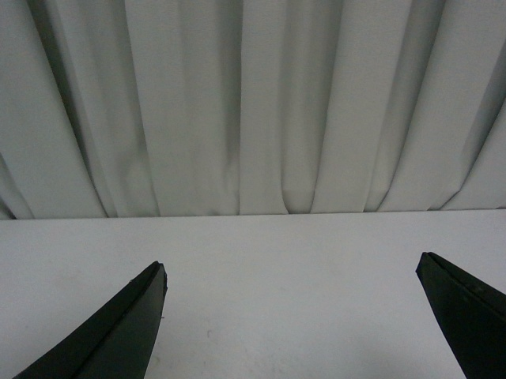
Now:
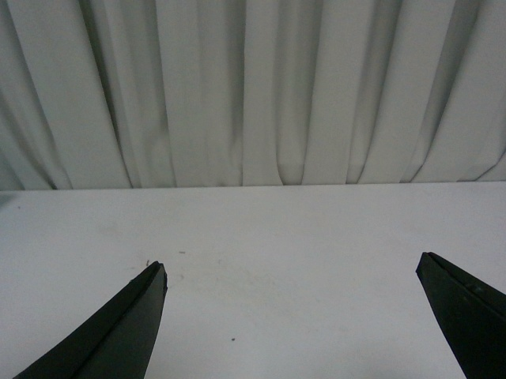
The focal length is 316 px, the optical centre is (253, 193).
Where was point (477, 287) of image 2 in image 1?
on the gripper
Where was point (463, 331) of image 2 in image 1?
on the gripper
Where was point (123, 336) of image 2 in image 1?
on the gripper
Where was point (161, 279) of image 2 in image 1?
on the gripper
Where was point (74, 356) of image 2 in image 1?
on the gripper
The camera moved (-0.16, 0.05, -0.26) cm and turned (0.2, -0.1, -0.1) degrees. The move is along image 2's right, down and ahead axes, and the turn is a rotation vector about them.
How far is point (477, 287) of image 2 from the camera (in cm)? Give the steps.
Match in image 1: it moves with the camera, so can't triangulate
Depth ≈ 7.9 cm
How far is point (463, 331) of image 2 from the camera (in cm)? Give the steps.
Match in image 1: it moves with the camera, so can't triangulate
Depth ≈ 8.1 cm
